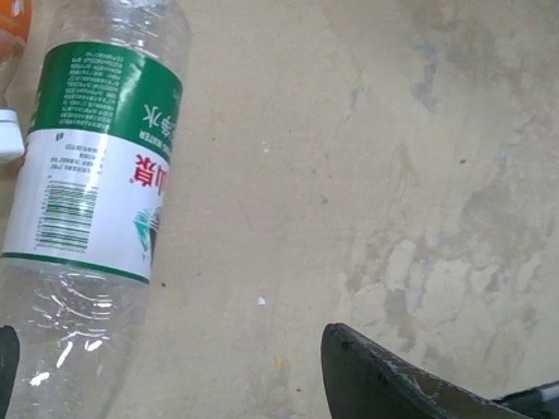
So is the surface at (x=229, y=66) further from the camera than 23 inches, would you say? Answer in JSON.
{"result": false}
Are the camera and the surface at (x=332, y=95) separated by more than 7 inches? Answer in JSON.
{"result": true}
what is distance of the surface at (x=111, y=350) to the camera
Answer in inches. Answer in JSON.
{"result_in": 7.9}
